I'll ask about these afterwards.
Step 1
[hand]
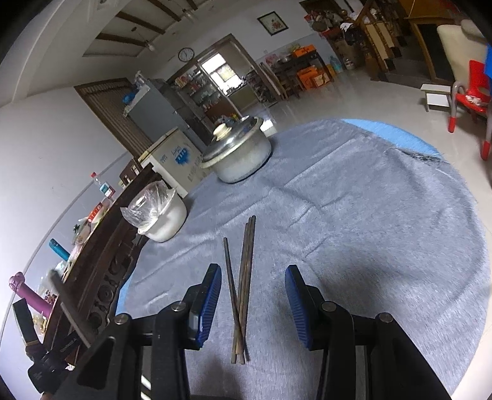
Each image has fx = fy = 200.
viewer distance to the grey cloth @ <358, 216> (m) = 0.228
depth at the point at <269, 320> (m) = 0.200
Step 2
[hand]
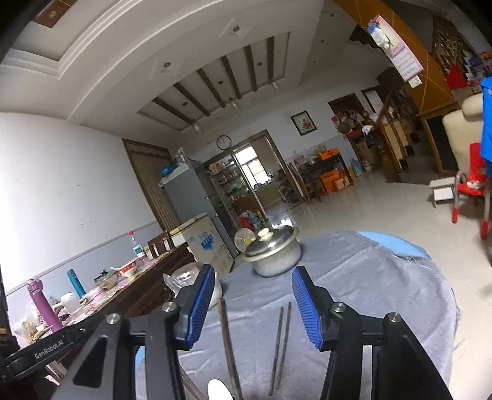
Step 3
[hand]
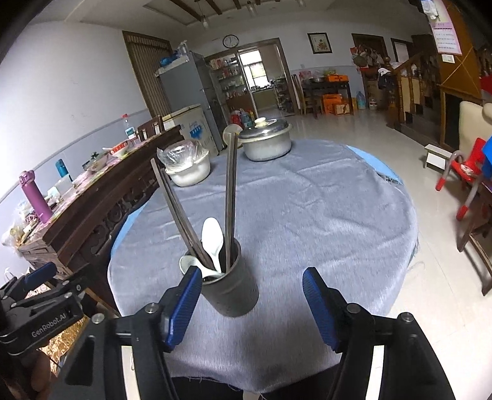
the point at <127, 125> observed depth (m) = 1.007
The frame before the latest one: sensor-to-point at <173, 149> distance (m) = 4.315
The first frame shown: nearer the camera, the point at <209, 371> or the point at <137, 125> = point at <209, 371>
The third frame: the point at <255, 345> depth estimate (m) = 0.205
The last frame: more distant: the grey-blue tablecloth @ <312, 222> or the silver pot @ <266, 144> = silver pot
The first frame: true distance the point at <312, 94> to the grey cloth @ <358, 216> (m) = 3.618
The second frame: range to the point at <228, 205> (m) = 4.173
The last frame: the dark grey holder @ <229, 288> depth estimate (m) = 0.213
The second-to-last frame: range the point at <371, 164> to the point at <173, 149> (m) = 4.734
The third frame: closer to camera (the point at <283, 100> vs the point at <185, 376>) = point at <185, 376>
